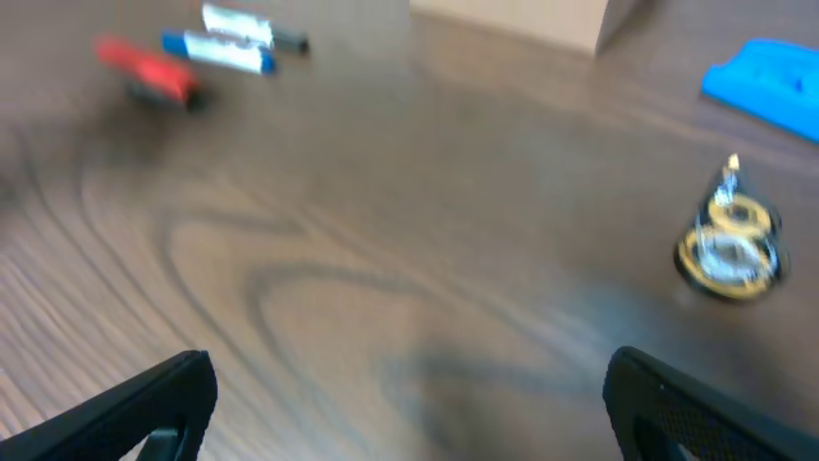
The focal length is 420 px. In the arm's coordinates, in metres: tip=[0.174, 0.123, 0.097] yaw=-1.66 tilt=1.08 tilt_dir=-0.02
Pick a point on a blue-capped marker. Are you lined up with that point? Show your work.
Blue-capped marker: pixel (197, 46)
Spot straight below the gripper: (436, 459)
Error right in the image ≈ -0.215 m
Error up in the image ≈ 0.346 m
Image right, in the arm's axes = (cos(yaw), sin(yaw)) = (cos(-1.66), sin(-1.66)) = (-0.089, -0.996)
Image up, in the arm's axes = (-sin(yaw), cos(yaw)) = (0.996, -0.089)
Move = error right × image right + error up × image up = -0.215 × (-0.089, -0.996) + 0.346 × (0.996, -0.089) = (0.364, 0.183) m
Target = tip + move = (0.174, 0.123) + (0.364, 0.183) = (0.538, 0.306) m
Distance to move = √(0.364² + 0.183²) = 0.407 m
Lined up (within 0.02 m)? 0.407 ≥ 0.02, so no
